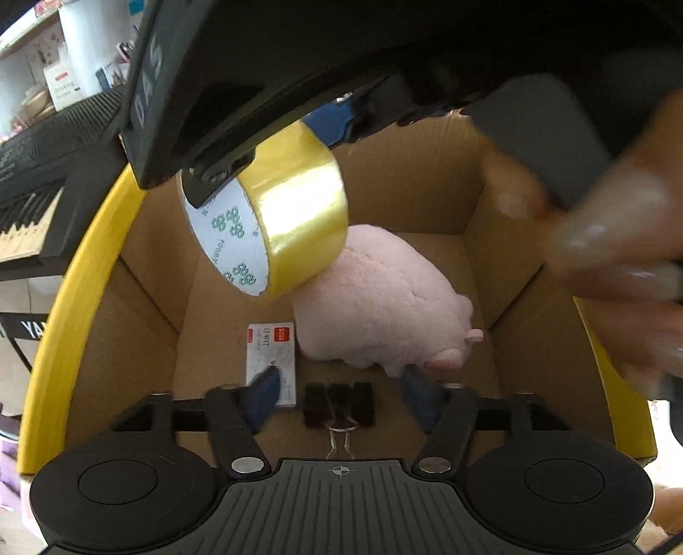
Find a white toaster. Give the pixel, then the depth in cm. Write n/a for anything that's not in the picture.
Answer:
n/a
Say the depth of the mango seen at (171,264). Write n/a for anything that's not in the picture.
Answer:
n/a
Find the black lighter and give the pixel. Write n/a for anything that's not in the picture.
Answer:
n/a
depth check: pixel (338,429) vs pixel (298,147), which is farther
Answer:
pixel (338,429)
